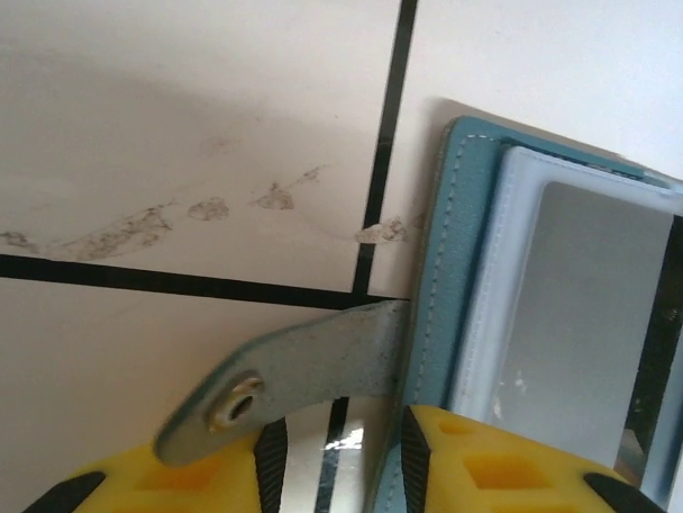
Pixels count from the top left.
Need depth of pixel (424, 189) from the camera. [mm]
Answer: It's about 99mm away.
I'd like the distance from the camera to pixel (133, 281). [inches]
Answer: About 3.2in.
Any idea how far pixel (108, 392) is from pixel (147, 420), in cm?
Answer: Roughly 0.9cm.
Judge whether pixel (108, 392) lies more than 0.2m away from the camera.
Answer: no
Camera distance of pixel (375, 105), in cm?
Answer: Depth: 9.3cm.
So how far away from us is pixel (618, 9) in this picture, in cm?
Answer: Pixel (618, 9) sits about 11.1cm away.
